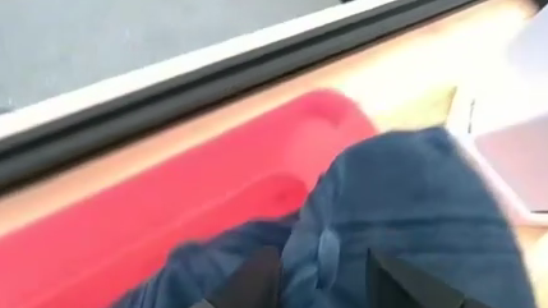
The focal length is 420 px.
Would someone who claims the red tray at [18, 294] lies left of the image centre be mistaken?
No
With x increasing rightward, is the step dx from the blue fabric at [399, 202] to the image centre positive?
No
